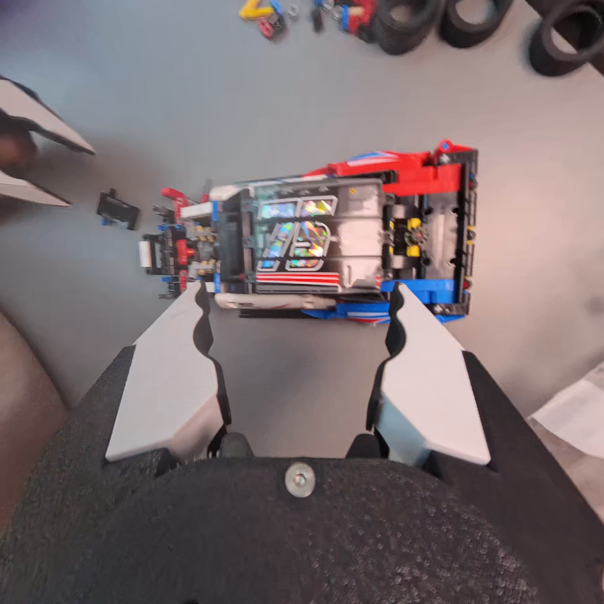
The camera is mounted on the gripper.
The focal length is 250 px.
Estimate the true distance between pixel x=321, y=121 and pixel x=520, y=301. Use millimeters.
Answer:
220 mm
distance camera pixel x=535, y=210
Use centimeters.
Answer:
19.1 cm
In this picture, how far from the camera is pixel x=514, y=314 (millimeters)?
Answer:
201 mm
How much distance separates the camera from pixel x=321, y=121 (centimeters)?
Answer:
21.8 cm
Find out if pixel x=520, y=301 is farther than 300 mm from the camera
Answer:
no
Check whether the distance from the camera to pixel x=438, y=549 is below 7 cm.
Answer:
yes
